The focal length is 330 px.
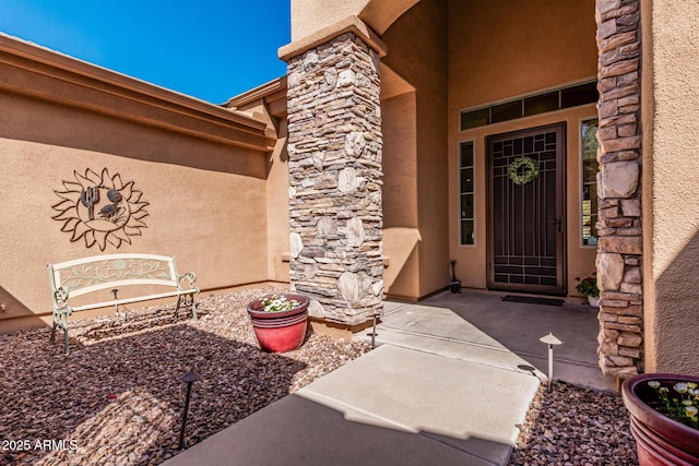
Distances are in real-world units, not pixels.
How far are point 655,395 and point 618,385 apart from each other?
2.51 ft

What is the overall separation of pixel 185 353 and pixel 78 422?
1127 millimetres

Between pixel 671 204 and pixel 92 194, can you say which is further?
pixel 92 194

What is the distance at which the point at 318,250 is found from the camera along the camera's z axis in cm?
352

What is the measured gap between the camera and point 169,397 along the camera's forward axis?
2285 millimetres

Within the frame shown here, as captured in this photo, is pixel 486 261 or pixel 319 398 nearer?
pixel 319 398

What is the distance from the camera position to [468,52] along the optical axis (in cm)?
548

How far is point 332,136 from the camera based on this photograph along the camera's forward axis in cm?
342

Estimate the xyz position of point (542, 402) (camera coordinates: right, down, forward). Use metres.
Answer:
(1.24, 1.09, 2.10)

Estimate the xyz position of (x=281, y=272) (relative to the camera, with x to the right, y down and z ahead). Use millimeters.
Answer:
(-1321, 761, 6328)

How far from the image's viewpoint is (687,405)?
132cm

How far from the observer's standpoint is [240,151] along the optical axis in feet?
19.9

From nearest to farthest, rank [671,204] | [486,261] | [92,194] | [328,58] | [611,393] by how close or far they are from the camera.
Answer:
[671,204] < [611,393] < [328,58] < [92,194] < [486,261]

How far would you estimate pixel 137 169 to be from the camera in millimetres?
4730

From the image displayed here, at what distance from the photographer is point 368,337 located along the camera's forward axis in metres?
3.29

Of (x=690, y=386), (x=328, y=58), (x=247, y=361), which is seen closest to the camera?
(x=690, y=386)

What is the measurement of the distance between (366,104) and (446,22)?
11.4 ft

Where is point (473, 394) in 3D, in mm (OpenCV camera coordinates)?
(826, 1076, 2178)

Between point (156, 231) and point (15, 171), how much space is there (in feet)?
5.41

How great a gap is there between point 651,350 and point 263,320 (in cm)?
279

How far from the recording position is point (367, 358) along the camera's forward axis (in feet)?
9.20

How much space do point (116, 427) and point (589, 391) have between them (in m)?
3.01
